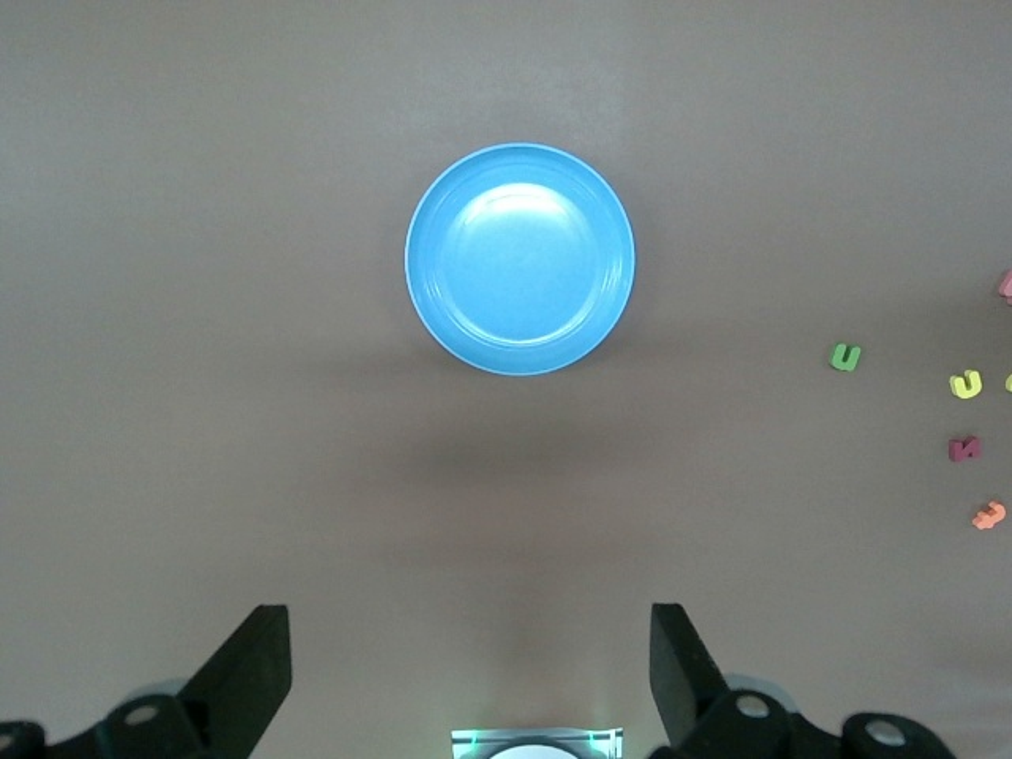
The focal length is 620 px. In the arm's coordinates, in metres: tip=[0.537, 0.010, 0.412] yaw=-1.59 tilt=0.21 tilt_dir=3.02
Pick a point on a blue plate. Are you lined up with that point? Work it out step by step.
Blue plate: at (517, 252)
Where the gripper would land: (507, 322)
Gap right in the image: about 0.011 m
Gap up in the image: about 0.062 m
Image right, in the arm's axes = (cos(yaw), sin(yaw)) = (cos(-1.59), sin(-1.59)) = (-0.019, -1.000)
Image up, in the arm's axes = (-sin(yaw), cos(yaw)) = (1.000, -0.019)
Move = gap right * image right + gap up * image up = 0.011 * (-0.019, -1.000) + 0.062 * (1.000, -0.019) = (0.062, -0.012) m
New position = tip + move = (0.537, 0.010) + (0.062, -0.012) = (0.599, -0.002) m
Length of the move = sqrt(0.062^2 + (-0.012)^2) = 0.063 m
Lined up (within 0.02 m)? 0.063 >= 0.02, so no
